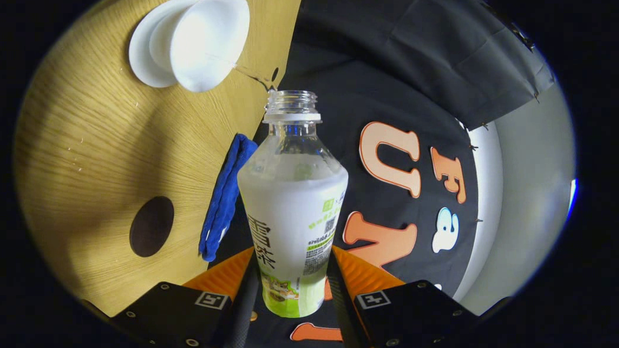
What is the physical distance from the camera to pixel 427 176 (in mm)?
726

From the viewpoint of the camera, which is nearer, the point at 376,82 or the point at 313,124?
the point at 313,124

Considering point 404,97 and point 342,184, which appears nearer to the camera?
point 342,184

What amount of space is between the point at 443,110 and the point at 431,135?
30.7 cm

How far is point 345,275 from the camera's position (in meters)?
0.096

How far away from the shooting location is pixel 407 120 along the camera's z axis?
0.770 metres

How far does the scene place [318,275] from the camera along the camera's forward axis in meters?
0.112

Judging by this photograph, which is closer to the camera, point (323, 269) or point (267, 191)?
point (267, 191)

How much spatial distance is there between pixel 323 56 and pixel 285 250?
2.892 feet

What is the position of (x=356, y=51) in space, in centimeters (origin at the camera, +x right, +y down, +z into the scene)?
(23.8, -64.5, 68.7)

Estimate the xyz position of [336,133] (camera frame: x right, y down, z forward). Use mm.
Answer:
(98, -161, 649)

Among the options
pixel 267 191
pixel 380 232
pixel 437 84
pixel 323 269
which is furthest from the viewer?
pixel 437 84

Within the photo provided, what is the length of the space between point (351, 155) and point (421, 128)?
468mm

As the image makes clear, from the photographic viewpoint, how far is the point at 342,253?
0.124 metres

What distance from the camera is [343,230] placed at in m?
0.562

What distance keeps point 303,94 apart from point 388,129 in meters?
0.738

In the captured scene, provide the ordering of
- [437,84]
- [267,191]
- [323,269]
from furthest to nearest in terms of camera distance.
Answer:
[437,84], [323,269], [267,191]

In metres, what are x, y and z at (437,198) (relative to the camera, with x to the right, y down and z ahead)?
(0.594, 0.135, 0.718)

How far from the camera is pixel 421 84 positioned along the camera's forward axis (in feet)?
2.532

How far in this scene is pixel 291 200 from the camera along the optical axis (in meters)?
0.076

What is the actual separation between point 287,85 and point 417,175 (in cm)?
66.9

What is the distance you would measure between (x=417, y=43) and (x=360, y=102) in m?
0.503

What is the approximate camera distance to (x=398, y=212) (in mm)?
630
